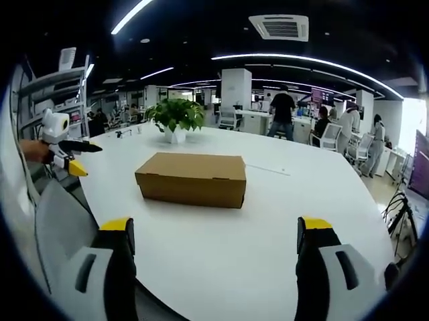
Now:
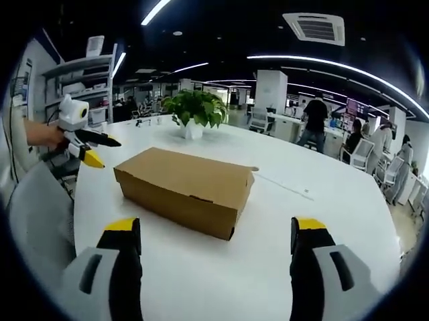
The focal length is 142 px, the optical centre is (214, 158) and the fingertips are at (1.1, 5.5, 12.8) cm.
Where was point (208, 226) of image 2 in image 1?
[223, 199]
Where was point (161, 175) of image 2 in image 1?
[181, 170]
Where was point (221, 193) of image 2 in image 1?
[229, 173]
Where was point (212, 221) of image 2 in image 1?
[227, 194]
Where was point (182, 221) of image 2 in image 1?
[198, 202]
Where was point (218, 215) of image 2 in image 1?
[231, 189]
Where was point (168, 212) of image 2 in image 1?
[185, 198]
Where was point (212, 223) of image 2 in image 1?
[227, 195]
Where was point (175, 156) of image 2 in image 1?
[180, 156]
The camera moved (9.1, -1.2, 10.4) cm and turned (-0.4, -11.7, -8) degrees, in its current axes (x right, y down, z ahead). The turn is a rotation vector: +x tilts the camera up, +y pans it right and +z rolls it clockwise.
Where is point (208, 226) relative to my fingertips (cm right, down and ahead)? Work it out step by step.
In image 1: (223, 199)
Lens distortion: small
Corrected for the turn = (223, 199) rotated by (0.4, 11.7, 8) degrees = (247, 202)
Parallax in x = 247 - 208 = 39 px
Pixels from centre = 247 - 214 = 33 px
Depth = (focal length * move right - pixels from centre * move ahead) / parallax = (142 * 9.1 - 33 * 10.4) / 39 = (1292.2 - 343.2) / 39 = 949 / 39 = 24.3 cm
Right of the camera: about -1.3 cm
Down from the camera: about 12.8 cm
From the fingertips = (right, down, depth) - fingertips = (-1.3, 12.8, 24.3) - (1.1, 5.5, 12.8) = (-2.4, 7.3, 11.5) cm
Is that point where the fingertips would close? no
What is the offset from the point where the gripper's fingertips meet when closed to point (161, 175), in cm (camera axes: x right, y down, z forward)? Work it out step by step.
In image 1: (181, 170)
Lens distortion: small
Corrected for the turn = (181, 170) rotated by (0.4, 11.7, 8) degrees = (209, 166)
Parallax in x = 209 - 161 = 48 px
Pixels from centre = 209 - 214 = -5 px
Depth = (focal length * move right - pixels from centre * move ahead) / parallax = (142 * 9.1 - (-5) * 10.4) / 48 = (1292.2 - (-52)) / 48 = 1344.2 / 48 = 28.0 cm
Right of the camera: about -11.2 cm
Down from the camera: about 3.6 cm
From the fingertips = (right, down, depth) - fingertips = (-11.2, 3.6, 28.0) - (1.1, 5.5, 12.8) = (-12.3, -1.9, 15.2) cm
Is that point where the fingertips would close? no
